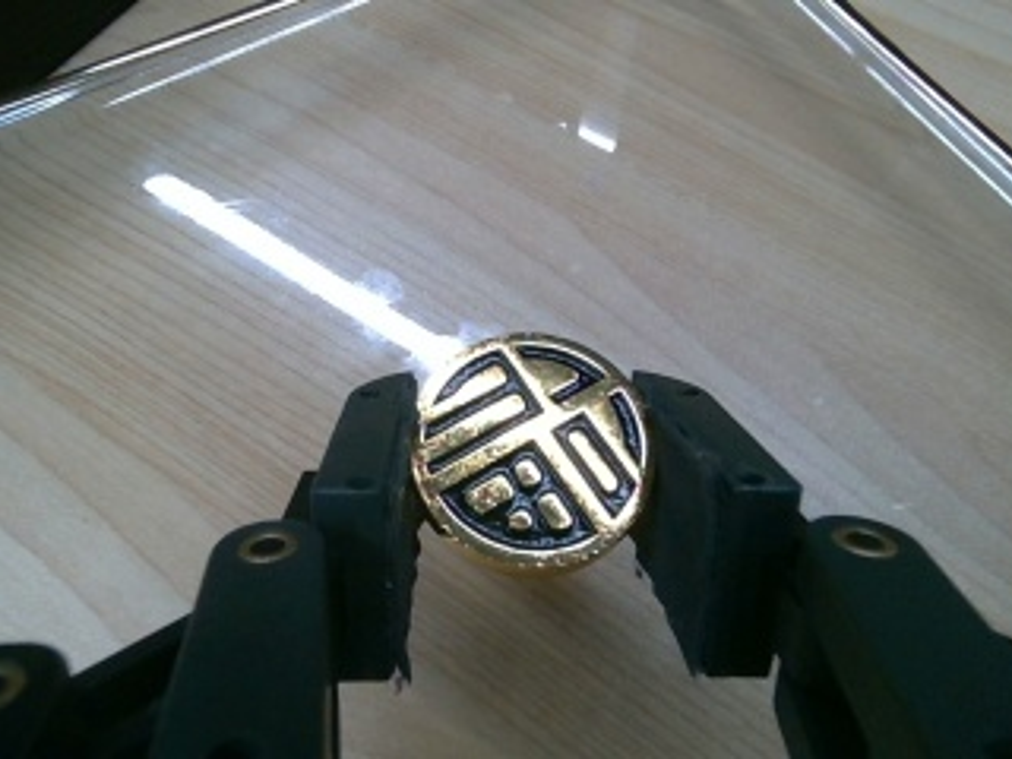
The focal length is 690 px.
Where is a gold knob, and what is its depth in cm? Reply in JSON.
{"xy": [532, 456], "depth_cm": 8.8}
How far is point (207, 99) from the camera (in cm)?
17.2
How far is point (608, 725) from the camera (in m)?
0.12
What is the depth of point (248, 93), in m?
0.17
